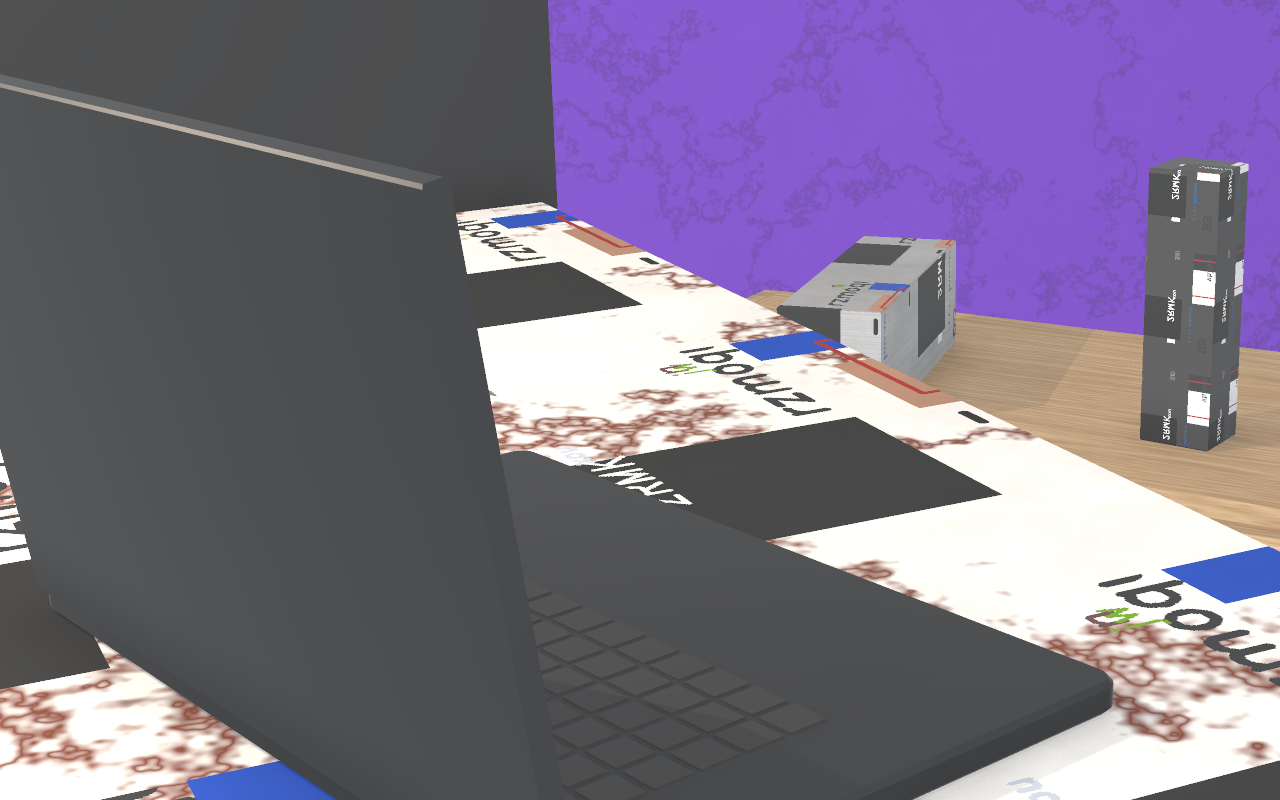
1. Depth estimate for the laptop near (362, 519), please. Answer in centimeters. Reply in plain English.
About 59.8 cm from the camera.
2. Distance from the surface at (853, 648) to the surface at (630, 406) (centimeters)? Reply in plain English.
Somewhere around 34.8 cm.
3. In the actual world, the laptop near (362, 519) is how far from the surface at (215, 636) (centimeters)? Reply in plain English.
My estimate is 14.5 cm.
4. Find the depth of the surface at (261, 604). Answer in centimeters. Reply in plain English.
Around 67.7 cm.
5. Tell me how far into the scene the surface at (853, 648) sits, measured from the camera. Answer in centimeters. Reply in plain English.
The camera is 75.8 cm from the surface at (853, 648).
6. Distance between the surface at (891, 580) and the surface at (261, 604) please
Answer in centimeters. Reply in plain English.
Estimated: 27.9 cm.
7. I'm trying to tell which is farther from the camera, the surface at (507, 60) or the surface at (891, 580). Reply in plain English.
the surface at (507, 60)
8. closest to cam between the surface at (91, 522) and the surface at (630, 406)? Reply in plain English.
The closer one is the surface at (91, 522).
